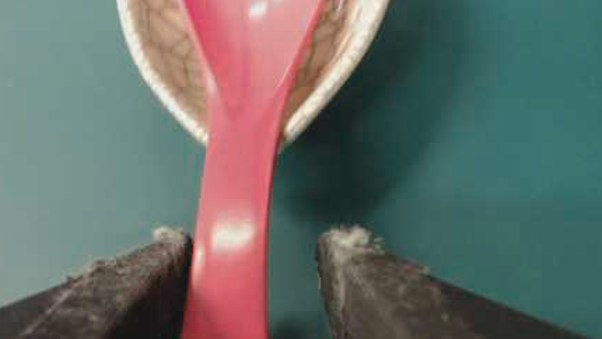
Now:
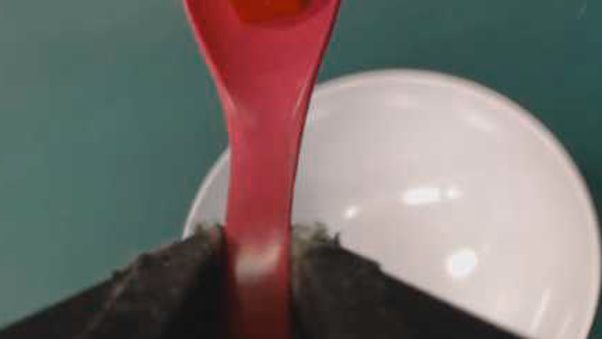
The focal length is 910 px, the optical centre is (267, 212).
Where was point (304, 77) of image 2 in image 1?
moved
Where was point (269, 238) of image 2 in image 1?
moved
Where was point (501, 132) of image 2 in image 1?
out of view
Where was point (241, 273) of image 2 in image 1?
moved
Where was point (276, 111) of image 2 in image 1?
moved
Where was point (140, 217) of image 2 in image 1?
out of view
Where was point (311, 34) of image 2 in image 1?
moved
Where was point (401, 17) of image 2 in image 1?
out of view
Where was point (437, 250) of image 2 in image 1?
out of view
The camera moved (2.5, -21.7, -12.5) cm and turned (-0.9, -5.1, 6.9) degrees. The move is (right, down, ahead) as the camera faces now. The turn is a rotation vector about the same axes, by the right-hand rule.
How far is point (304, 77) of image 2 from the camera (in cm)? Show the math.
In image 1: it moved, so can't triangulate
Estimated depth ≈ 16.4 cm
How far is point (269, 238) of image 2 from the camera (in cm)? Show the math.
In image 1: it moved, so can't triangulate
Estimated depth ≈ 15.7 cm
